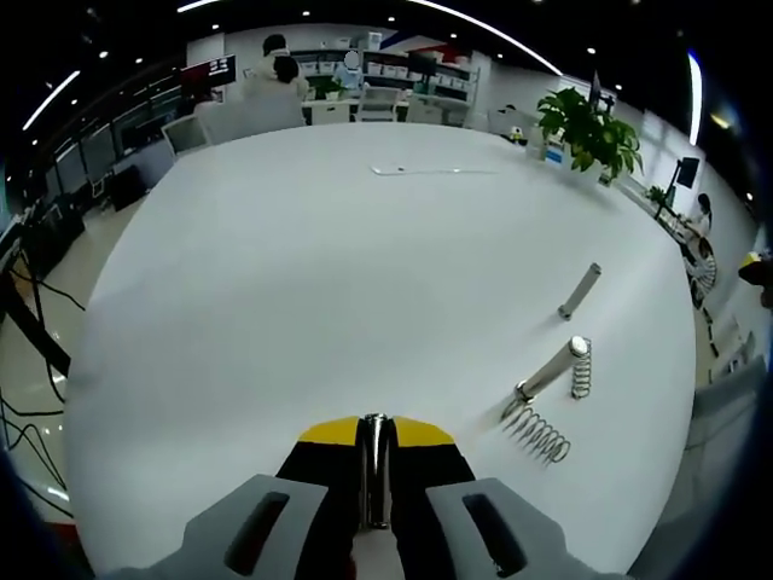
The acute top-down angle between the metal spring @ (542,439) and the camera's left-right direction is 44 deg.
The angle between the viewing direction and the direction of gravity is 45 deg.
